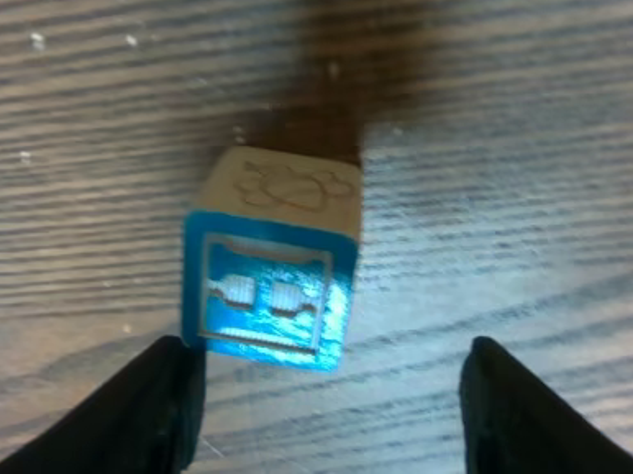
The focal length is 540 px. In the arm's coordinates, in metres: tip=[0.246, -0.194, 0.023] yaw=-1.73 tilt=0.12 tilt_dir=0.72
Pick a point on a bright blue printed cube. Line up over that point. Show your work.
Bright blue printed cube: pixel (271, 278)
Where the gripper would land: (308, 368)
Offset right in the picture ≈ -0.006 m
Offset up in the picture ≈ 0.019 m
Picture right, in the arm's axes = (cos(yaw), sin(yaw)) = (cos(-1.73), sin(-1.73)) = (-0.159, -0.987)
Picture up, in the arm's axes = (-sin(yaw), cos(yaw)) = (0.987, -0.159)
Move = offset right × picture right + offset up × picture up = -0.006 × (-0.159, -0.987) + 0.019 × (0.987, -0.159) = (0.020, 0.003) m
Target = tip + move = (0.246, -0.194) + (0.020, 0.003) = (0.266, -0.191) m
Length of the move = √(0.020² + 0.003²) = 0.02022 m
Lined up before the move (within 0.02 m)? 0.02022 ≥ 0.02, so no
